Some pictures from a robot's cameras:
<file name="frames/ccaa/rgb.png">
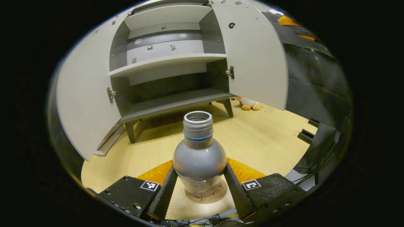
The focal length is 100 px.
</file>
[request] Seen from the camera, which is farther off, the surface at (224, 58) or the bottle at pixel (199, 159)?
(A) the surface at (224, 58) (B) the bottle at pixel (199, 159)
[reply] A
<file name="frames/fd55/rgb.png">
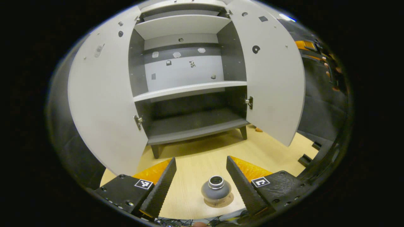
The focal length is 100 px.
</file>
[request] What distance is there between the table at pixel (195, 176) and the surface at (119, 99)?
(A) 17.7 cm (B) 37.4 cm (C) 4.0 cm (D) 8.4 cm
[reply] B
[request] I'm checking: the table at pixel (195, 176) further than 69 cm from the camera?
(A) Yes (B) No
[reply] B
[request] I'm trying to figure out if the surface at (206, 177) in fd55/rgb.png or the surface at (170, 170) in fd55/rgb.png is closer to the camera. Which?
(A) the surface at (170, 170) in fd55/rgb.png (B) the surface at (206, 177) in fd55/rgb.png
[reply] A
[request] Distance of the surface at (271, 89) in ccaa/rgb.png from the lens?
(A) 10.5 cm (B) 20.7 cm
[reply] B
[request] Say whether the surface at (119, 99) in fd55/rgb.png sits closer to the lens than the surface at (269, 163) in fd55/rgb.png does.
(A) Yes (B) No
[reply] A
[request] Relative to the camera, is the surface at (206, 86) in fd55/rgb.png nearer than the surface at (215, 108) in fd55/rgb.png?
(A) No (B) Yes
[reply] B
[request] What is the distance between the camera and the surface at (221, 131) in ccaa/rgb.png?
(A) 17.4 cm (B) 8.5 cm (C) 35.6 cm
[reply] C
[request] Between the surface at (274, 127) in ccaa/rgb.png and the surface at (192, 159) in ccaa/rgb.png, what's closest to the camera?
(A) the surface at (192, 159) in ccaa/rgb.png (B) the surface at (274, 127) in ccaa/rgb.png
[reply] A
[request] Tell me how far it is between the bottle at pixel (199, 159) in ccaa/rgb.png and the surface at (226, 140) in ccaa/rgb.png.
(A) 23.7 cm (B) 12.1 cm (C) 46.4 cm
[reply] A
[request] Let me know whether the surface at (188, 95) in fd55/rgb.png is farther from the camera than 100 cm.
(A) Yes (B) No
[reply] B
